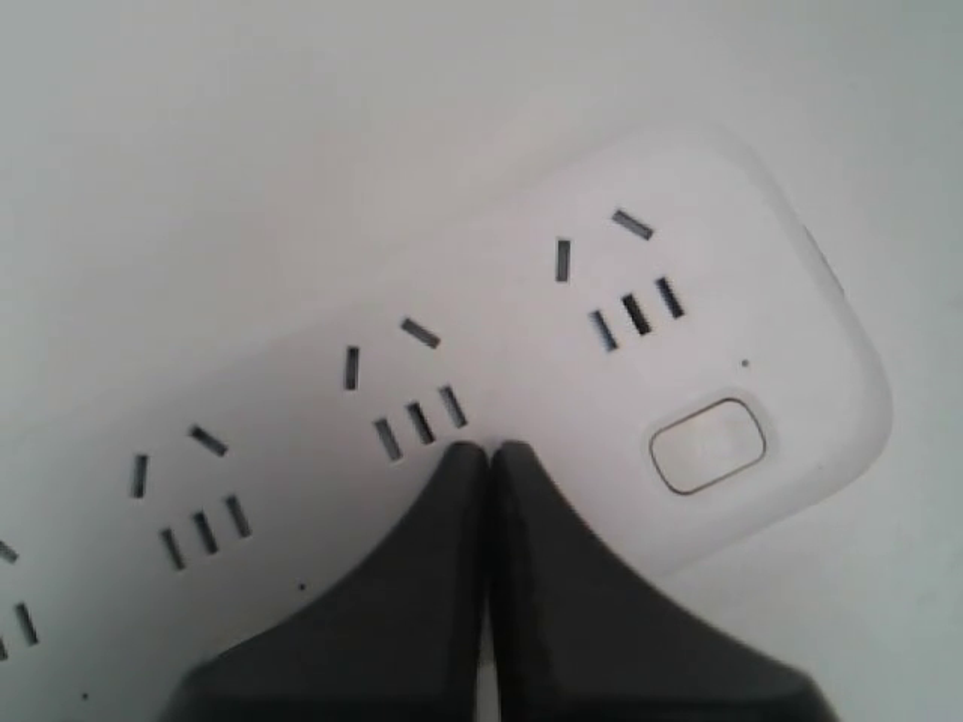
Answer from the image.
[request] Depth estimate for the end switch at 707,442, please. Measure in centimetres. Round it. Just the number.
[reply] 13
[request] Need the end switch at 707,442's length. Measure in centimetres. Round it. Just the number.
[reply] 2
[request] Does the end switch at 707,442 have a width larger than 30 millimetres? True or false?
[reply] false
